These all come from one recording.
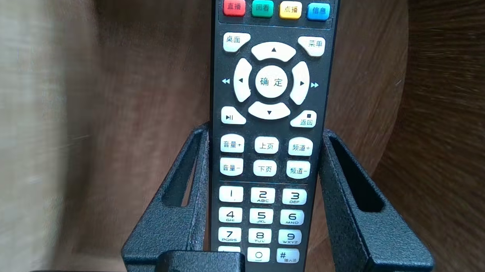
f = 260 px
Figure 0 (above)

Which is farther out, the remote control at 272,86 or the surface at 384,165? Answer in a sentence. Comparing how far the remote control at 272,86 and the surface at 384,165 are from the camera, the farther is the surface at 384,165.
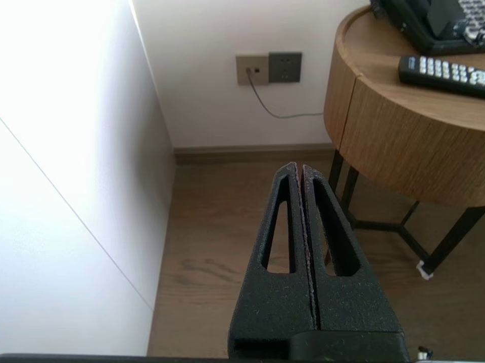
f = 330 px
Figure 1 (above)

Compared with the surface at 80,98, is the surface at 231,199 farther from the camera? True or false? true
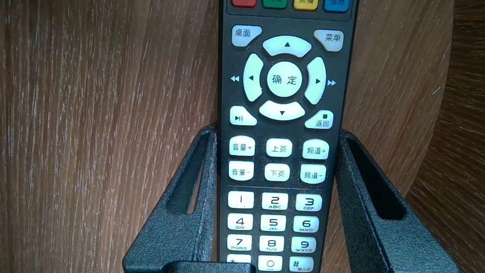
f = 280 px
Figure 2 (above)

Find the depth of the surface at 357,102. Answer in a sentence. The photo places the surface at 357,102 at a depth of 14 centimetres.
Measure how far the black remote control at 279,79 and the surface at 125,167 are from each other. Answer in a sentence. The vector from the black remote control at 279,79 to the surface at 125,167 has a length of 9 centimetres.
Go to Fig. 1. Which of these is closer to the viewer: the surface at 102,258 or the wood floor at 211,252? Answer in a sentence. Comparing the surface at 102,258 with the wood floor at 211,252, the nearer to the camera is the surface at 102,258.
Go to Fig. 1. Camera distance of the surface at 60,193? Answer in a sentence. By my estimate, the surface at 60,193 is 44 centimetres from the camera.
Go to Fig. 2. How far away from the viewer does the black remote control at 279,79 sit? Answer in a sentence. Along the camera's viewing axis, the black remote control at 279,79 is 10 centimetres out.
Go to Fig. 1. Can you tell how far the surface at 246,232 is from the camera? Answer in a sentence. The range from the camera to the surface at 246,232 is 95 centimetres.
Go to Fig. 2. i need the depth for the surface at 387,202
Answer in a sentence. Looking through the camera, the surface at 387,202 is about 9 centimetres away.
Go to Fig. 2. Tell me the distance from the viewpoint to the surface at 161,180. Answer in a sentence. Measured from the camera, the surface at 161,180 is 14 centimetres away.
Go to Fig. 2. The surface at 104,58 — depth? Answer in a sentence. The surface at 104,58 lies at roughly 12 centimetres from the camera.
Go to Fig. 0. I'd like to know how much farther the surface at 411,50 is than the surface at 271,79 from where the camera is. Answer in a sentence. Taking the surface at 271,79 as the reference, the surface at 411,50 is farther away by 6 centimetres.
